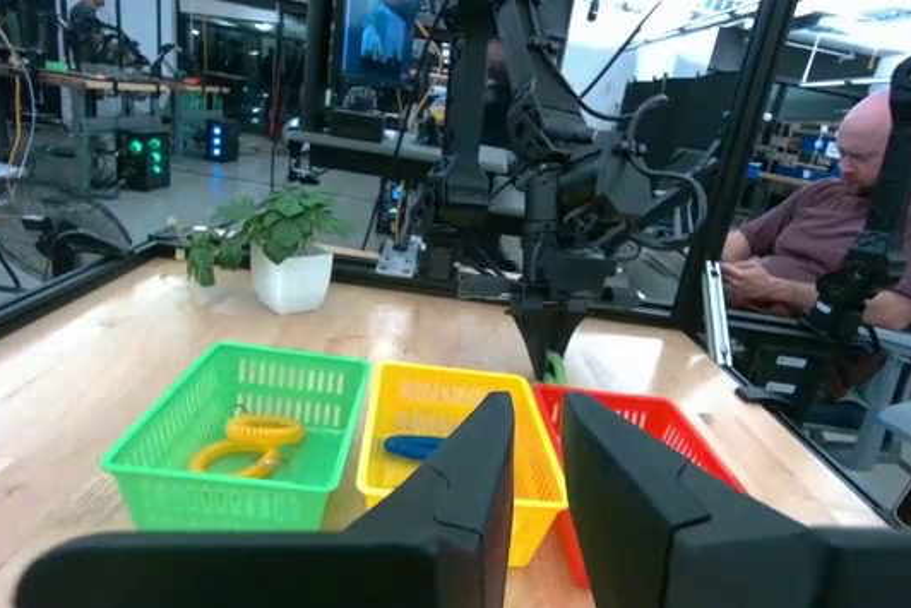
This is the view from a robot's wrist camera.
How much should the end effector move right or left, up or down, and forward or back to get to the blue keychain located at (408, 446) in cm? Shift 6.1 cm to the left, 16.6 cm down and 23.9 cm forward.
Report the distance the green basket located at (305, 386) lies ahead of the fingertips along the gripper's heading. (in cm) Roughly 26.6 cm.
Is the green basket located at (305, 386) positioned to the left or right of the gripper in this frame? Left, judging by the image.
